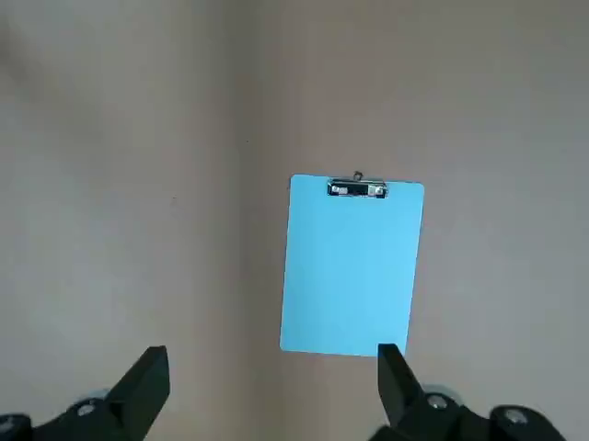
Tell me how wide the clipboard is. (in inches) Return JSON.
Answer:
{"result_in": 8.8}
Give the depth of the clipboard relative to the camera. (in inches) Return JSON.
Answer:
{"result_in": 23.6}
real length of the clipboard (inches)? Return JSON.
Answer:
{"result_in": 12.6}
